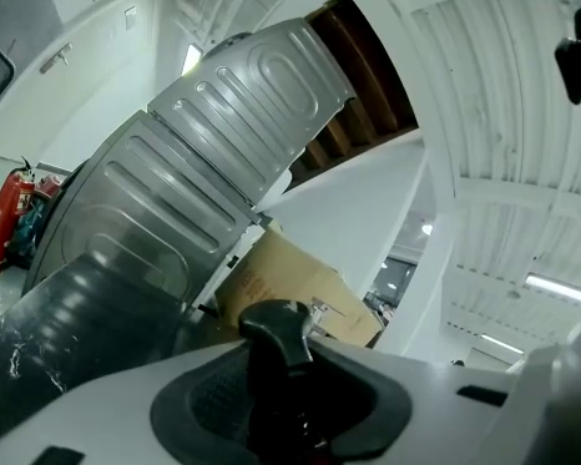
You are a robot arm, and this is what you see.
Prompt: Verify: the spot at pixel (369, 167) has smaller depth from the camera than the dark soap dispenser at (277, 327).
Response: No

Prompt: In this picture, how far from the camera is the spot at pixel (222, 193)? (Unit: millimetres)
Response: I'd say 566 millimetres.

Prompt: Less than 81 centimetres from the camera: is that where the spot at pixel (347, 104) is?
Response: No

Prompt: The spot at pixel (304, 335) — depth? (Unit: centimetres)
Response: I'd say 9.4 centimetres.

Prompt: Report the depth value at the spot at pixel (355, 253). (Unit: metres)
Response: The depth is 1.250 metres.

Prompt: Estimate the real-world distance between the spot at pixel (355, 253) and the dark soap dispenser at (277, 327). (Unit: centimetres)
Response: My estimate is 124.4 centimetres.

